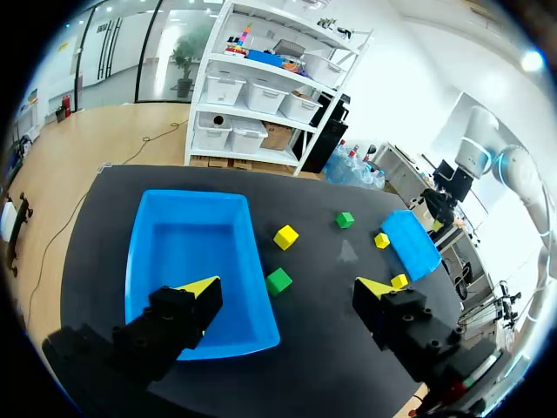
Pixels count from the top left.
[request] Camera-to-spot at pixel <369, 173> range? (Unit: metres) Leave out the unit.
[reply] 1.77
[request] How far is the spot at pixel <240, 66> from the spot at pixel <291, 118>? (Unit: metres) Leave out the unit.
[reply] 0.74
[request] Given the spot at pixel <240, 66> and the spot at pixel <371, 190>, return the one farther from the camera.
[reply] spot at pixel <240, 66>
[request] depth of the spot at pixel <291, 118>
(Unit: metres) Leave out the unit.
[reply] 1.44
